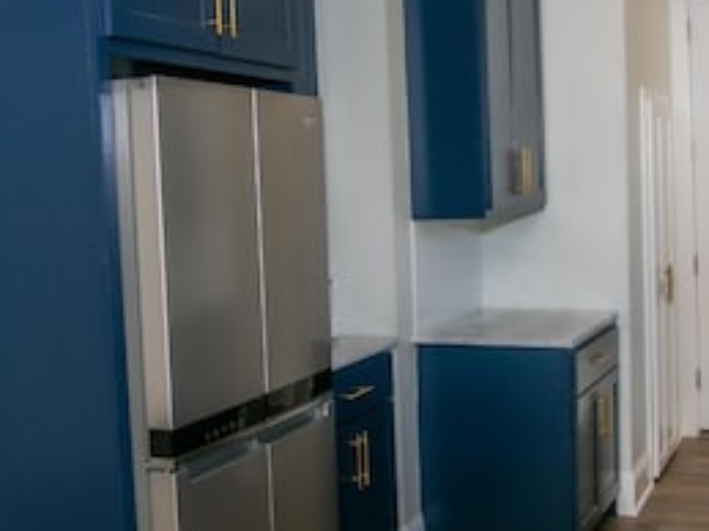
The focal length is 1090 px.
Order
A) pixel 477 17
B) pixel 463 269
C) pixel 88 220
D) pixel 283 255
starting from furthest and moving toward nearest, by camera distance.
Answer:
pixel 463 269 → pixel 477 17 → pixel 283 255 → pixel 88 220

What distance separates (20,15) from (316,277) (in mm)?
1076

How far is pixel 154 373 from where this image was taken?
237 cm

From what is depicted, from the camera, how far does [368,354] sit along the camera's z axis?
3.77 meters

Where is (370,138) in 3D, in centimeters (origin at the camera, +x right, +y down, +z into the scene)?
(6, -47, 401)

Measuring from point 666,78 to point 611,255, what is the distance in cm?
147

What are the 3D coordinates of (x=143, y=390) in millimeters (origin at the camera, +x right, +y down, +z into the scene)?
(-464, 273, 2376)

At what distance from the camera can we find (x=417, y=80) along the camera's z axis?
13.5 ft

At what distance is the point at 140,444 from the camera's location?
238cm

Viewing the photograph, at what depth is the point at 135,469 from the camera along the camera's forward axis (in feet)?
7.79

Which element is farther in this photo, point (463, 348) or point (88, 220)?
point (463, 348)

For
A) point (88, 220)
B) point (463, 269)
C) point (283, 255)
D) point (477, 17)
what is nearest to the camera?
point (88, 220)

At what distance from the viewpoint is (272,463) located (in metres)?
2.78

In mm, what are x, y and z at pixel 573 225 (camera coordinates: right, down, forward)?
(934, -171, 4762)

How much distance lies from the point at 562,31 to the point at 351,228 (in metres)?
1.40

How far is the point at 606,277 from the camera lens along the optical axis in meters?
4.72

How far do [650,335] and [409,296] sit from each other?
5.14 ft

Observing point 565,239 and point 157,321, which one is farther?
point 565,239

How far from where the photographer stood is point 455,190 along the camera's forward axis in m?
4.08

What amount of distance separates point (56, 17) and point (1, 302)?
0.66 metres

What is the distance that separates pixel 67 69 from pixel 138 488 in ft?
3.03

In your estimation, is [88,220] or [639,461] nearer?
[88,220]

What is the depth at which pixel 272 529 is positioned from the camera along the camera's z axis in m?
2.79
